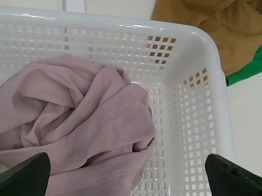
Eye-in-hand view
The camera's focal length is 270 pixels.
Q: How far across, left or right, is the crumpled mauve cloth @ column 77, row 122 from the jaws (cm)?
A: 6.5 centimetres to the left
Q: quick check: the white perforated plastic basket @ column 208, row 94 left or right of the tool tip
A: right
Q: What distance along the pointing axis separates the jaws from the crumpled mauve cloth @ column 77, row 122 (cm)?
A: 12.7 centimetres
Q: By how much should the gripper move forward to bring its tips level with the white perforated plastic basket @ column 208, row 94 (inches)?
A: 6.6 inches
